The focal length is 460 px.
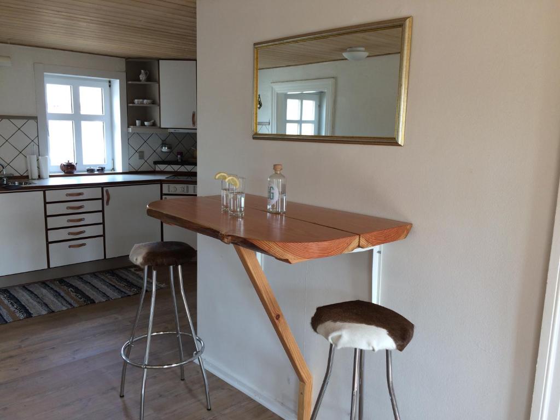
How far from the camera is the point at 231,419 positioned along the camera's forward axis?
7.37 ft

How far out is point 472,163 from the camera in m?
1.50

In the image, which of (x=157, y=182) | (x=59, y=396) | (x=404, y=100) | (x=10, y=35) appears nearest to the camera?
(x=404, y=100)

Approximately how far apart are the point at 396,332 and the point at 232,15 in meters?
1.76

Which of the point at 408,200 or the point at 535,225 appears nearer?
the point at 535,225

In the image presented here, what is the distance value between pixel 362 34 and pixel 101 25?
2.32m

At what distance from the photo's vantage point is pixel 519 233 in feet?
4.64

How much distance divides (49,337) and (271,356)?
1.67m

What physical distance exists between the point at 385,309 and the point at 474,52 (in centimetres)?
87

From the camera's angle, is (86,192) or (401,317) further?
(86,192)

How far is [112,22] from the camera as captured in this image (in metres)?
3.23

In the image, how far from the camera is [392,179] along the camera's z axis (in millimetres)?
1731

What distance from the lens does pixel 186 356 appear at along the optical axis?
2.81 m

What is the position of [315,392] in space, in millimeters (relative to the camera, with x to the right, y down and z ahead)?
(159, 822, 2086)

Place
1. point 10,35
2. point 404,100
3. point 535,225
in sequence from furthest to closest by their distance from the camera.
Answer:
point 10,35 → point 404,100 → point 535,225

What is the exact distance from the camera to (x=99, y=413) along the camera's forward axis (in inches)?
89.0

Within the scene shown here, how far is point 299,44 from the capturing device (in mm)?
2000

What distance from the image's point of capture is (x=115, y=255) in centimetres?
445

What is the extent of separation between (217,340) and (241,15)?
1.75m

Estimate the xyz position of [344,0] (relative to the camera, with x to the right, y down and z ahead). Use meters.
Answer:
(0.25, -0.82, 1.81)

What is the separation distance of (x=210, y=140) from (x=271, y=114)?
0.51 m

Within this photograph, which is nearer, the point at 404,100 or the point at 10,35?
the point at 404,100

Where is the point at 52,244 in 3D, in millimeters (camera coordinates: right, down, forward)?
(-1976, 301, 4016)
